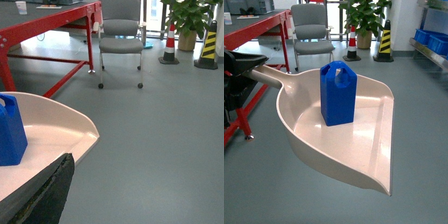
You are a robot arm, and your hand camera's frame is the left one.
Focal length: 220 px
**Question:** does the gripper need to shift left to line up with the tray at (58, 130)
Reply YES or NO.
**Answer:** YES.

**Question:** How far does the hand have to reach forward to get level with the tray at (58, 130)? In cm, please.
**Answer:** 19.8 centimetres.

